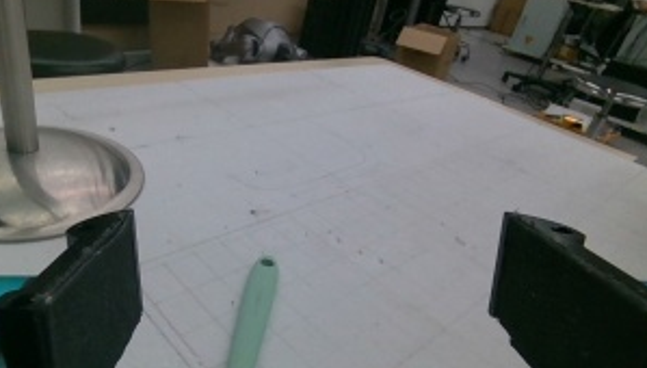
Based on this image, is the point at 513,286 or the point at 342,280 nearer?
the point at 513,286

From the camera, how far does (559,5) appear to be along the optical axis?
4.133m

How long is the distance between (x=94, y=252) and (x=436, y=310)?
0.227m

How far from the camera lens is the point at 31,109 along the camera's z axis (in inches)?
10.68

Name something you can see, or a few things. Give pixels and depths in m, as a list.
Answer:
- stick [243, 356]: 0.206 m

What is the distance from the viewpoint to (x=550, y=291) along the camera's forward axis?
3.38 inches

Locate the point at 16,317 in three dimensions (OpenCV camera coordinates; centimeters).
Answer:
(-4.1, 1.8, 5.7)

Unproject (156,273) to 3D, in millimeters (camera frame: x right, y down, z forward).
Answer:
(-89, 48, 241)

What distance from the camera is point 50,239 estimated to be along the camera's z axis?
0.244 m

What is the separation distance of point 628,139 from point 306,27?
2197 mm

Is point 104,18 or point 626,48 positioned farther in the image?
point 626,48

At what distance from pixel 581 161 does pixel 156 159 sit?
1.518ft

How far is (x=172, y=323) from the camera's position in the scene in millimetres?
214

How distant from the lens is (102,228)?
0.277 ft

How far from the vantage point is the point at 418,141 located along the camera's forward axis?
1.635 ft

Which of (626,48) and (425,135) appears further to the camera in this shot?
(626,48)

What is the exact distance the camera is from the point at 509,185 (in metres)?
0.451

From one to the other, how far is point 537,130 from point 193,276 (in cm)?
52.1
